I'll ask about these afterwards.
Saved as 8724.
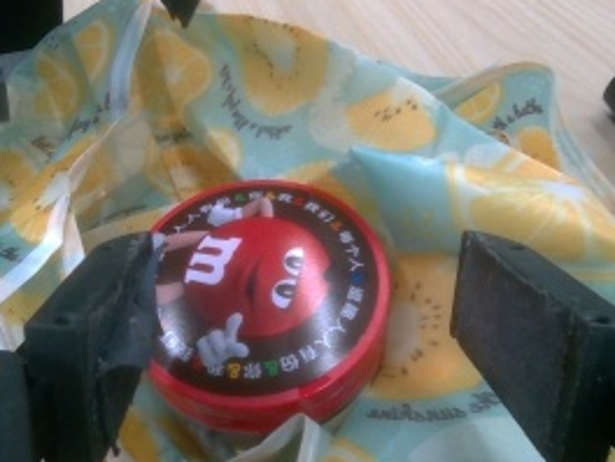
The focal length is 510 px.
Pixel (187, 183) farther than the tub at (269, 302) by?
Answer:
8.9 cm.
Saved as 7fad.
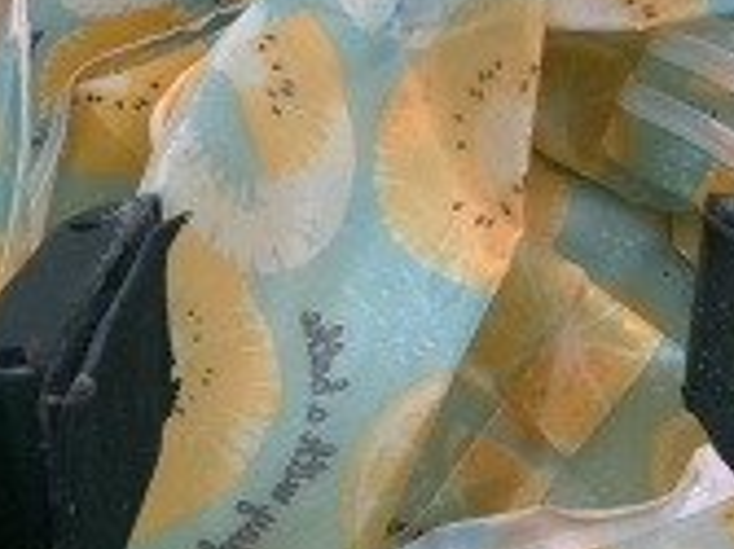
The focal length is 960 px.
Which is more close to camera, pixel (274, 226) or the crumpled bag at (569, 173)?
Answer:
Pixel (274, 226).
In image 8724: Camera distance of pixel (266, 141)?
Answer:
17.6 cm.
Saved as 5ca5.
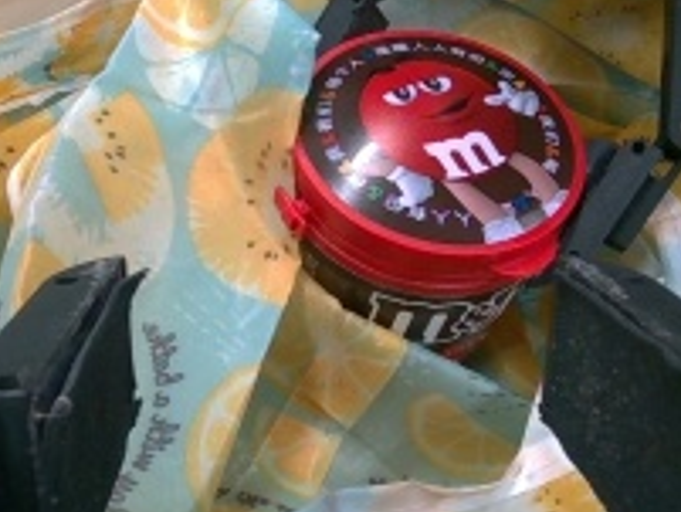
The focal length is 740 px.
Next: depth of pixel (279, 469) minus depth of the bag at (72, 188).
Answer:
2.3 cm.
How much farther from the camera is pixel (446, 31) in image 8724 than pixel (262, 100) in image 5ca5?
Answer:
15.4 cm.
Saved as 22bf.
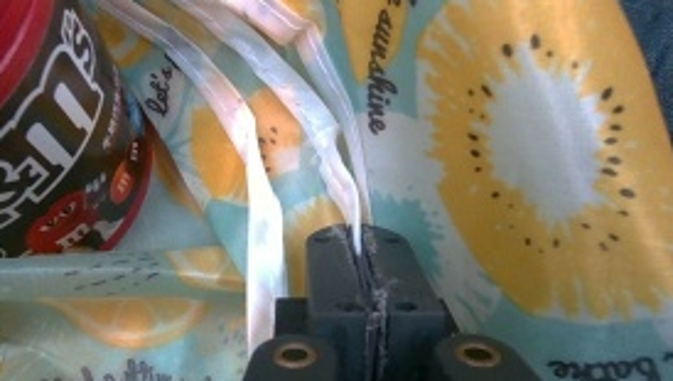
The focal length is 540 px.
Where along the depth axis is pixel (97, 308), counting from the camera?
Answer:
11.5 cm.
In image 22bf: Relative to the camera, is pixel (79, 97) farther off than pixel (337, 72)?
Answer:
Nope.
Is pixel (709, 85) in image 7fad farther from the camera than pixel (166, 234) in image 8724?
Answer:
Yep.
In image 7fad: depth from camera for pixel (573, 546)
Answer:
16.4 cm.
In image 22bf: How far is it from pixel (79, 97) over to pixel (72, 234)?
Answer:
3.1 cm.
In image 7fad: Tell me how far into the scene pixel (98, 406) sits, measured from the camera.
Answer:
7.9 cm.
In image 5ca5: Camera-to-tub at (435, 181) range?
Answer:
14.7 cm.
